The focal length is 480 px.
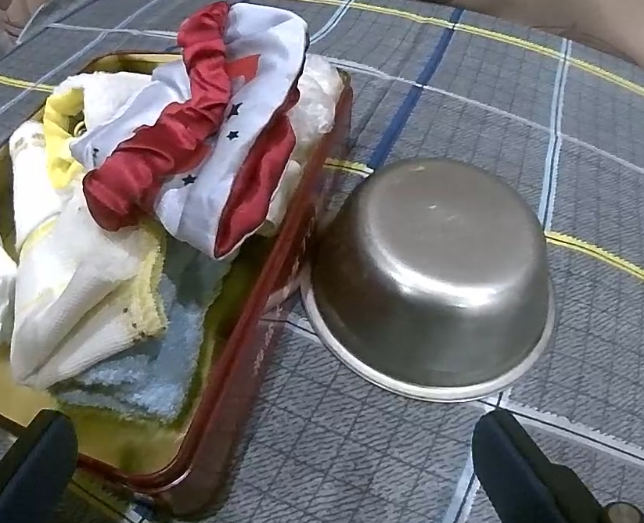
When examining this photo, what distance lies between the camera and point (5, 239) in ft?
0.750

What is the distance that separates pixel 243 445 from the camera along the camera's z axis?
17.5 centimetres

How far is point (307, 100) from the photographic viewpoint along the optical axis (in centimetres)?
20.8

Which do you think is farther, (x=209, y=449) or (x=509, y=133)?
(x=509, y=133)

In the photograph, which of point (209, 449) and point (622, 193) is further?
point (622, 193)

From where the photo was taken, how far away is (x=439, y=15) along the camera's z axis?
1.300 ft

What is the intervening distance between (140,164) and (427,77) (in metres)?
0.264

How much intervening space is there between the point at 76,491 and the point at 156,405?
0.167ft

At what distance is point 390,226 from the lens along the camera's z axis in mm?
195

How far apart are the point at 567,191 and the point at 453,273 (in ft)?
0.477

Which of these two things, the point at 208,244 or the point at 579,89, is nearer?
the point at 208,244

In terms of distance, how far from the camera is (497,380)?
194 mm

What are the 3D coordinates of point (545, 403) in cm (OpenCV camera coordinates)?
(9.8, 6.0, 18.7)

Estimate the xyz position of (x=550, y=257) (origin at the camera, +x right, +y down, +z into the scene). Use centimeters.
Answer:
(12.3, -0.3, 23.9)

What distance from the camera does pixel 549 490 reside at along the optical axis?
72 mm

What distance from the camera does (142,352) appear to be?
0.539 ft

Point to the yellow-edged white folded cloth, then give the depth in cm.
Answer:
(91, 309), 14.9 cm

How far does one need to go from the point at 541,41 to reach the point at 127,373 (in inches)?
16.39
